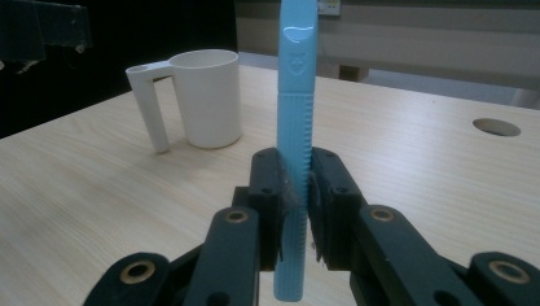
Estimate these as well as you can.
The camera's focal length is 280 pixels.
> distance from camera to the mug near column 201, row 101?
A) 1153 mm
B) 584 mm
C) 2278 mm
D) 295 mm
D
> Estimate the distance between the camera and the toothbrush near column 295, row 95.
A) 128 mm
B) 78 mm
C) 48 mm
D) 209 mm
B
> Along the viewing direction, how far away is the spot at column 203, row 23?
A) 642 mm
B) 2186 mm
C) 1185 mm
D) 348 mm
C
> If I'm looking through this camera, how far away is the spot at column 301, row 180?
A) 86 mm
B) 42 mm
A
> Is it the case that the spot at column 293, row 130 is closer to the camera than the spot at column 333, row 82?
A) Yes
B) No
A
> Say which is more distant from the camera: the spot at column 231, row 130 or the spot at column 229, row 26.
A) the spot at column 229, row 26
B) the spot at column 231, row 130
A
